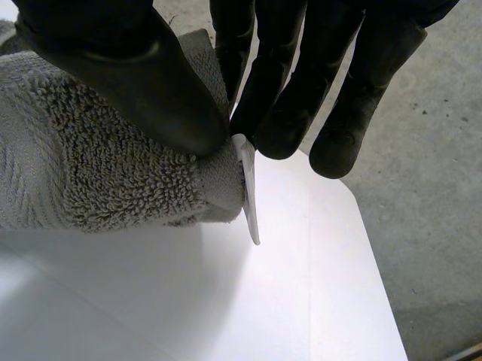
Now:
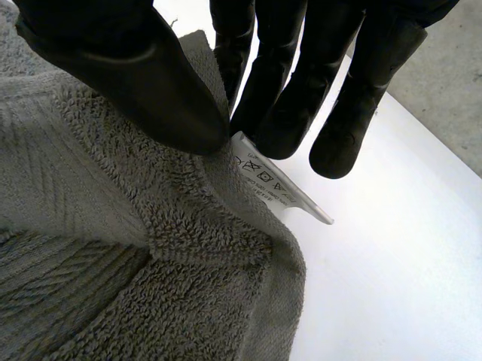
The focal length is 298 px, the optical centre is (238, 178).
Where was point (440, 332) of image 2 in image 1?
[265, 270]
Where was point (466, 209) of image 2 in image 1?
[300, 184]
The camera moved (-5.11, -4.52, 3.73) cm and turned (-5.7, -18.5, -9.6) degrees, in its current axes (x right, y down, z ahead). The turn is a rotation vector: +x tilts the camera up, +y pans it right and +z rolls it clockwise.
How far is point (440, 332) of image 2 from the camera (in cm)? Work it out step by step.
Same point in image 1: (265, 270)
Lens distortion: small
With the camera's turn undone = (265, 270) rotated by (5.7, 18.5, 9.6) degrees = (351, 256)
Shift in x = 351 - 440 = -89 px
Pixels from centre = 351 - 238 = 113 px
Depth = (focal length · move right - pixels from centre · move ahead) / shift = (298 · (-5.11) - 113 · 3.73) / (-89) = (-1522.78 - 421.49) / (-89) = -1944.27 / (-89) = 21.8 cm
